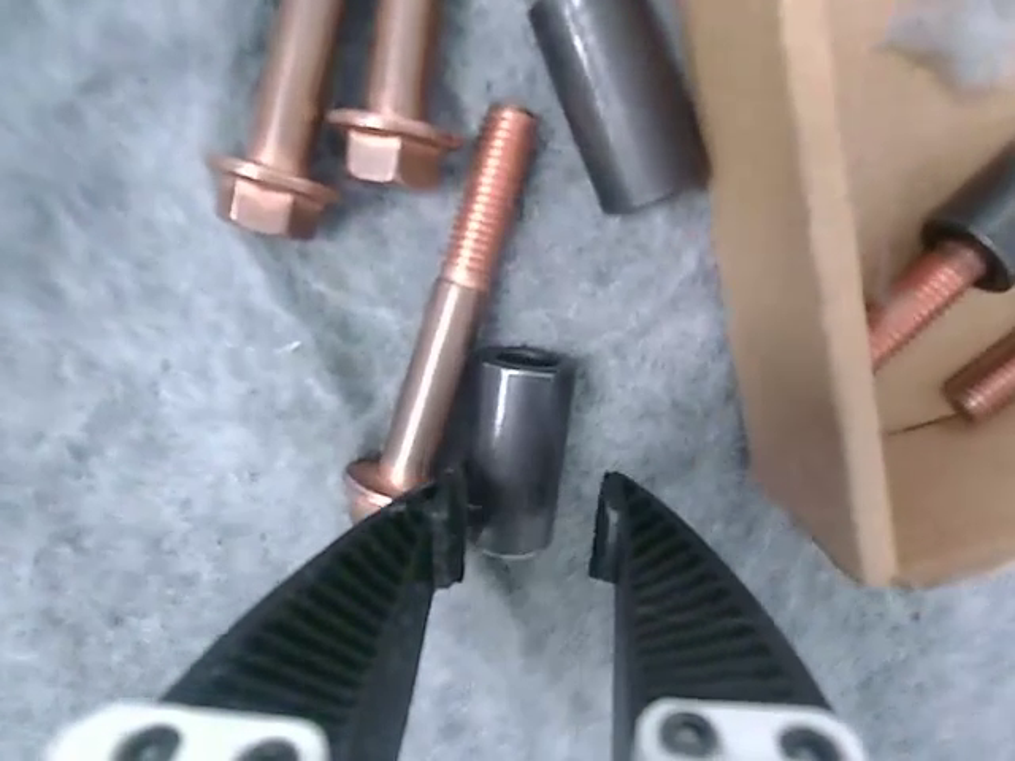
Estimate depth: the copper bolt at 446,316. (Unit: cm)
12.4 cm
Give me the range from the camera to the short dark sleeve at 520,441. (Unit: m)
0.121 m
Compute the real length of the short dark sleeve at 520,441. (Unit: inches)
1.5 in
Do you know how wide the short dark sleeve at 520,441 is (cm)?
1.7 cm
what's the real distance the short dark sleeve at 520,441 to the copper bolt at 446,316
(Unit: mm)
25 mm
